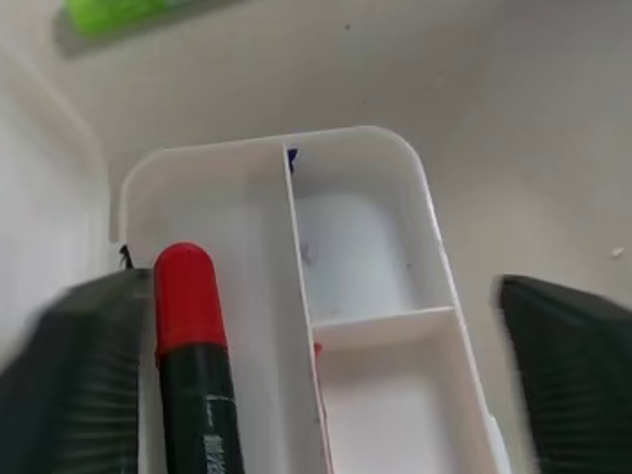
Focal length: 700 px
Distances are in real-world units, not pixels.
Distance of the point at (16, 361) relative to the point at (252, 404)? Tell me briefly. Answer: About 4.3 inches.
Distance of the point at (369, 405) relative to the point at (172, 197)? Tell me briefly. Answer: About 3.3 inches.
Distance of the point at (77, 29) relative to the point at (154, 248)? Tell me briefly. Answer: About 4.1 inches.
